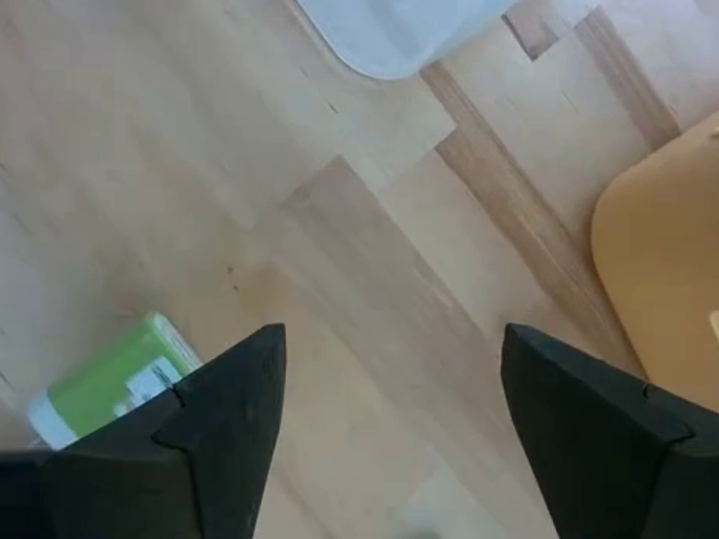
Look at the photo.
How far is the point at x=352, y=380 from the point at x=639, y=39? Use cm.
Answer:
about 19.0 cm
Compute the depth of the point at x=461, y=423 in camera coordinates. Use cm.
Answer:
about 19.2 cm
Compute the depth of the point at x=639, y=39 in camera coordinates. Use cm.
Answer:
about 21.4 cm
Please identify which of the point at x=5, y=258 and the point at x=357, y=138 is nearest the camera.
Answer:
the point at x=5, y=258
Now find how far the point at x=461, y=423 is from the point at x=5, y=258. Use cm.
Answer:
about 16.6 cm
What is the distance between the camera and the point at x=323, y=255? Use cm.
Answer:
about 17.7 cm
